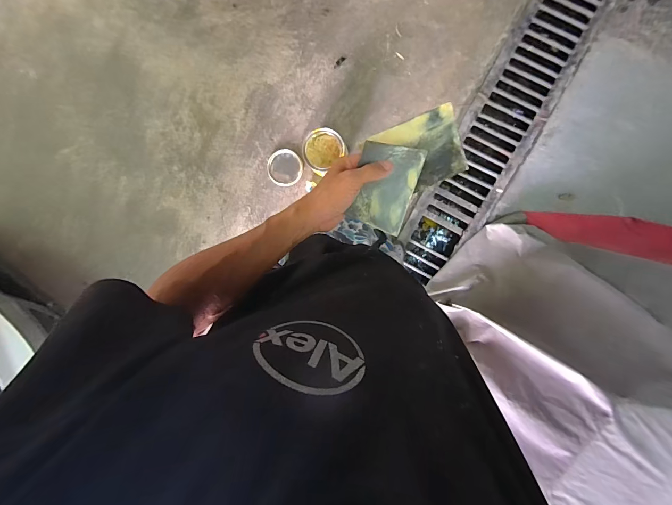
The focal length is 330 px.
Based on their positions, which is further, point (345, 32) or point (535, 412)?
point (345, 32)

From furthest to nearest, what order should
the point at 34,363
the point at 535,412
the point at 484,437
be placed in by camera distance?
the point at 535,412
the point at 484,437
the point at 34,363

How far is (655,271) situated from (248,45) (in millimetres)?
1645

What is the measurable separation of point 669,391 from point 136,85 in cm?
197.8

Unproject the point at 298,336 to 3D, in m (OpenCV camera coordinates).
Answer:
(-0.028, 0.062, 0.239)

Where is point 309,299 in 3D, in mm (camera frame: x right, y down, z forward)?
(-30, 53, 376)

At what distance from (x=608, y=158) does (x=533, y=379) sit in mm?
1087

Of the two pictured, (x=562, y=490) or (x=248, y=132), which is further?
(x=248, y=132)

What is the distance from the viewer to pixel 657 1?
4.226 feet

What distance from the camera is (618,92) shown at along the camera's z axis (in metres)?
1.338

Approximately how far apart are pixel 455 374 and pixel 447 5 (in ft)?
5.061

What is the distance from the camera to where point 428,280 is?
1434 mm

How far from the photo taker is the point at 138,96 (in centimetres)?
136.0

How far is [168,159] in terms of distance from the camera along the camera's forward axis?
1377mm

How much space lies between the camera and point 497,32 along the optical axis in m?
1.305

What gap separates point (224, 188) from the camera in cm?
141.6

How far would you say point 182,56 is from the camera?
1.348m

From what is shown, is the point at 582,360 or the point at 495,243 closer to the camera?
the point at 582,360

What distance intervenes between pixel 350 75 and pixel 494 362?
124.5 centimetres

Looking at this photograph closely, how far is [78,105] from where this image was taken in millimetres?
1347

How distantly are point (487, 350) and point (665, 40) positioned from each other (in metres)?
1.435

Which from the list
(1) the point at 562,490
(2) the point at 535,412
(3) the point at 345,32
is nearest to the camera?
(1) the point at 562,490

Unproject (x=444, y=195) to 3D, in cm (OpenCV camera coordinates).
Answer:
(48.0, -25.4, 144.0)
